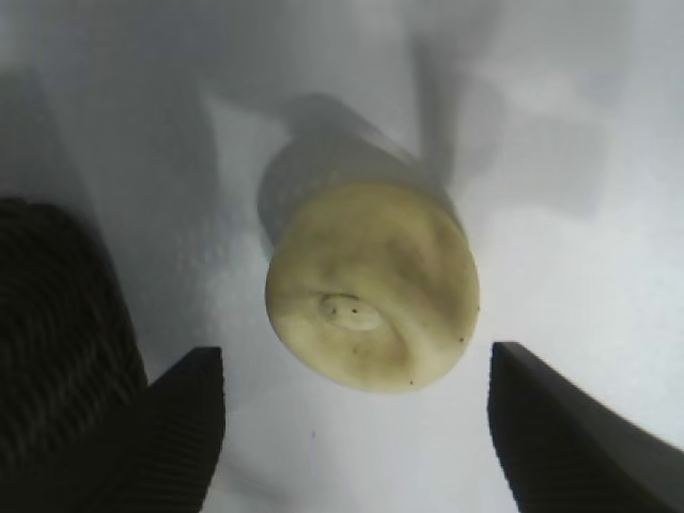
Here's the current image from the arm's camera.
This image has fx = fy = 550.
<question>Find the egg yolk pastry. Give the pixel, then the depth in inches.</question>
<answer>(372, 291), 5.4 inches</answer>
